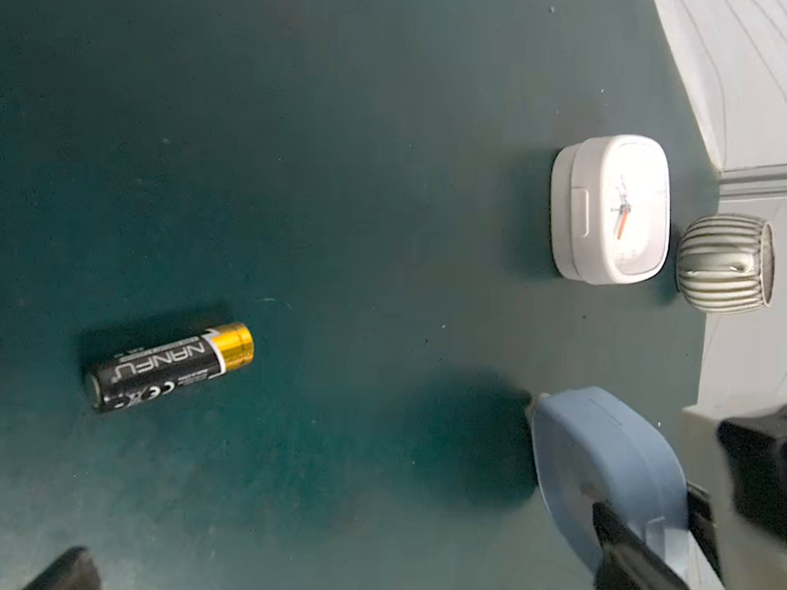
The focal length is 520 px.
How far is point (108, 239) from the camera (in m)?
0.144
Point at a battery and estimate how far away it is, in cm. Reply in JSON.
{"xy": [144, 374], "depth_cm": 14.4}
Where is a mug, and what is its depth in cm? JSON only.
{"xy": [723, 268], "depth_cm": 51.7}
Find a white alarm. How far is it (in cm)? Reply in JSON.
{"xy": [609, 177], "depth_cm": 31.8}
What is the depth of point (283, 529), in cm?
19.2
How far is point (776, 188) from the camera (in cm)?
69.0
